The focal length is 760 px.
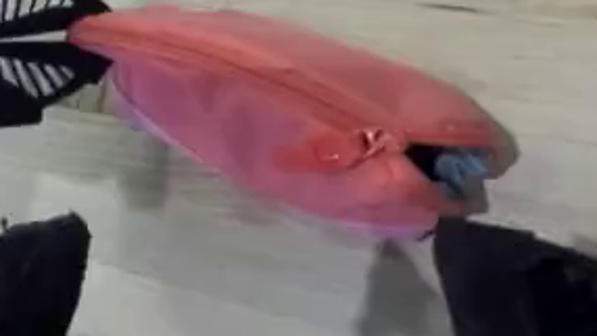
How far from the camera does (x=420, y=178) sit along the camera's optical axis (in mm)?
325

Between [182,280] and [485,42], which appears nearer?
[485,42]

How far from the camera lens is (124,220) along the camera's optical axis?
469 millimetres

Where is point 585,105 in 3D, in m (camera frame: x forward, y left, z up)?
(0.381, -0.139, 0.030)

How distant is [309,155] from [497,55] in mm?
125

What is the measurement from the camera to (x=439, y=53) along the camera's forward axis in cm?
41.1

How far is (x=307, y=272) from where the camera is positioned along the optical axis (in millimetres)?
421

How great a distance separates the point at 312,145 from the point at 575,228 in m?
0.137

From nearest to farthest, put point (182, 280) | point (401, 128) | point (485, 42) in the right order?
point (401, 128), point (485, 42), point (182, 280)

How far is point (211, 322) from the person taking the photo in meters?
0.438

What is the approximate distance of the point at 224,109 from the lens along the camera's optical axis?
0.373 metres

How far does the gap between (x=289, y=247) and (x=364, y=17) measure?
135mm

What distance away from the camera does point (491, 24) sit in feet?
1.322

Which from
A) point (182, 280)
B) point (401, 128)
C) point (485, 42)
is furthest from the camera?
point (182, 280)

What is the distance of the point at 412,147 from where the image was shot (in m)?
0.345

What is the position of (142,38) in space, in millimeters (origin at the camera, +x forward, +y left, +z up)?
(370, 76, 63)

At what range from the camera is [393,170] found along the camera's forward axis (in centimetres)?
32.5

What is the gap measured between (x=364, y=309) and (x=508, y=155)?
0.358 feet

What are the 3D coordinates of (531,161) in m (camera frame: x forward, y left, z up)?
(0.387, -0.115, 0.003)

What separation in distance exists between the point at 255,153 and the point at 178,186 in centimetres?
10.2

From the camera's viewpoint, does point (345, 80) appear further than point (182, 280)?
No

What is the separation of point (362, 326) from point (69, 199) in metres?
0.208
